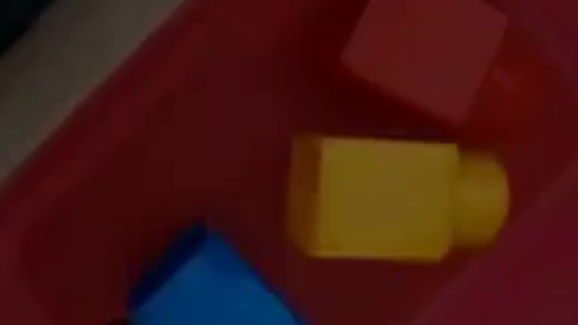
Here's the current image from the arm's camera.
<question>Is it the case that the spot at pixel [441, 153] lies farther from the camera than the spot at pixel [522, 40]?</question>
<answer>no</answer>
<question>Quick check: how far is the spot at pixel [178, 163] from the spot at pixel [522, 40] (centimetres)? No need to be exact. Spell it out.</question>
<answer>eleven centimetres</answer>
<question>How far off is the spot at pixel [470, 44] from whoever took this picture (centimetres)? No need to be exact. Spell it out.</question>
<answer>eighteen centimetres</answer>
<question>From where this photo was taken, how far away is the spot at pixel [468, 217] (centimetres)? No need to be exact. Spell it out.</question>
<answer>nineteen centimetres</answer>
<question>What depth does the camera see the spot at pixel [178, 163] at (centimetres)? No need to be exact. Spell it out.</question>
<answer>twenty centimetres</answer>
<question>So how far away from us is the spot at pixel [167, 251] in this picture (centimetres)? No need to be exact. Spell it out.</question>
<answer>nineteen centimetres</answer>
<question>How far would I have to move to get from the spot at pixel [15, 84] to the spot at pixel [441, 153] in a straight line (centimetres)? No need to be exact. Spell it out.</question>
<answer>twelve centimetres</answer>
